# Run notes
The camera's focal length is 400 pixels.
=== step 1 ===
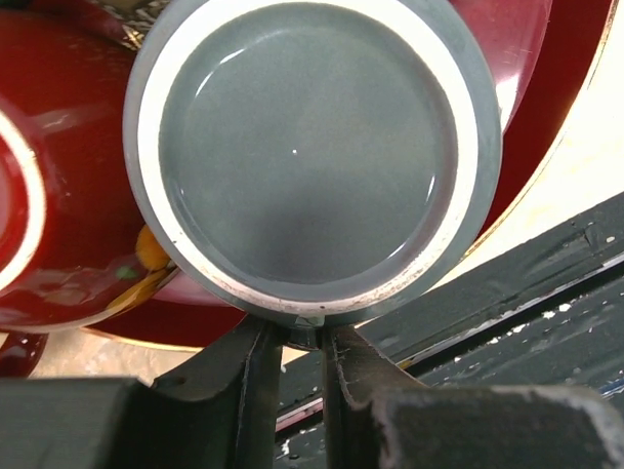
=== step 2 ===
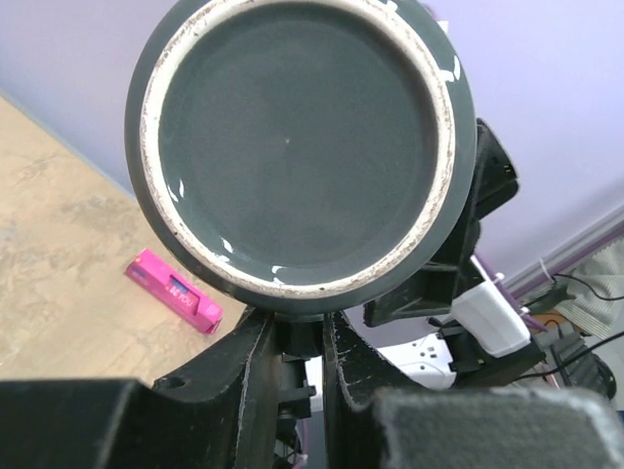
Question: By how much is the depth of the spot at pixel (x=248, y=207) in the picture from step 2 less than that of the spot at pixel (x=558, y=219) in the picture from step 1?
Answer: 3.6 inches.

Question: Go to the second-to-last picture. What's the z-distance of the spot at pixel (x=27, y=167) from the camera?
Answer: 3.6 inches.

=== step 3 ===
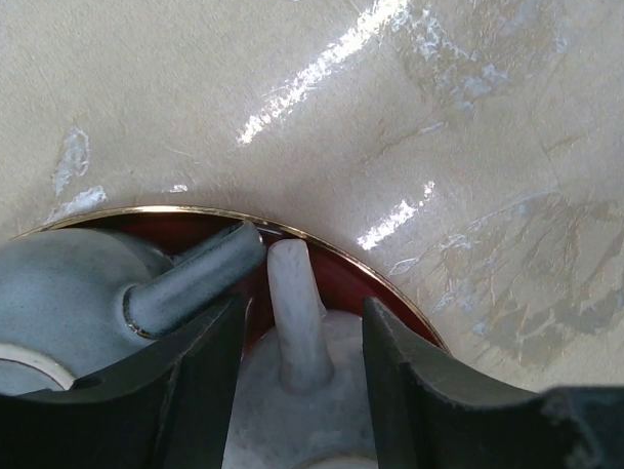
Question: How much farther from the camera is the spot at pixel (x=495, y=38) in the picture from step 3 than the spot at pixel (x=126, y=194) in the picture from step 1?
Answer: 3.0 inches.

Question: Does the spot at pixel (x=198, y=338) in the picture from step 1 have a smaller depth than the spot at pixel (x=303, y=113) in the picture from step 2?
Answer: No.

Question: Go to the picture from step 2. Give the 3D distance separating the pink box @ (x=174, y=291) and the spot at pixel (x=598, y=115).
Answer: 27.6 inches.

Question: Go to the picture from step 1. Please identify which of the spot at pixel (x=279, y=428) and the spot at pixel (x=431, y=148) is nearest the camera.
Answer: The spot at pixel (x=431, y=148).

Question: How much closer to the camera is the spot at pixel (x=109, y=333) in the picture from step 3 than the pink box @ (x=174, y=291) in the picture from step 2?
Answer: 20.3 inches.

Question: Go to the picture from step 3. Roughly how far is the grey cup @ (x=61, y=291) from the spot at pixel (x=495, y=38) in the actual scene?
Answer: 8.2 inches.

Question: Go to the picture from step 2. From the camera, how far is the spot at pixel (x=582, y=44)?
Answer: 21.4 inches.

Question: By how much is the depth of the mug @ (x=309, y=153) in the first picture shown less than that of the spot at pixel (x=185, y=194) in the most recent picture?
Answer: 4.0 inches.

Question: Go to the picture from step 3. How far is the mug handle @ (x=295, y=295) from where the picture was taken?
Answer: 5.5 inches.

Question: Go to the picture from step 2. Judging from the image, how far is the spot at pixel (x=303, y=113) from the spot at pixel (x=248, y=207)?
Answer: 1.0 inches.

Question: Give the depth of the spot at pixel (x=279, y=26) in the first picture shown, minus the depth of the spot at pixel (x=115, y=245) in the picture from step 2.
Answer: -22.1 inches.

